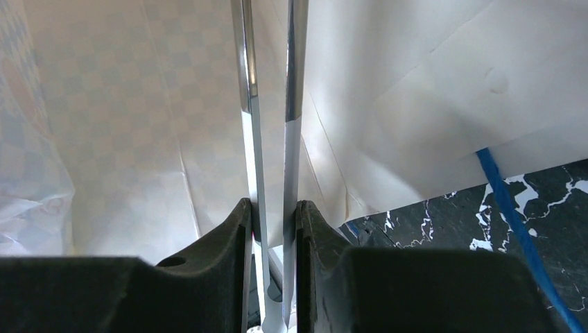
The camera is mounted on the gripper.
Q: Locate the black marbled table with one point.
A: (451, 225)
